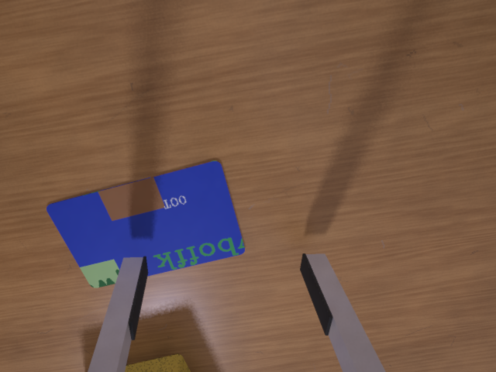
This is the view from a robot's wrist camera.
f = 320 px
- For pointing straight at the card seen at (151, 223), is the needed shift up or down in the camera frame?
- up
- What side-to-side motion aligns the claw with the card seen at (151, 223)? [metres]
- left by 0.036 m
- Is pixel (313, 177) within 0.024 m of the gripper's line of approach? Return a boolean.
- false
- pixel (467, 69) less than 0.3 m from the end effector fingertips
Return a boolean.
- true
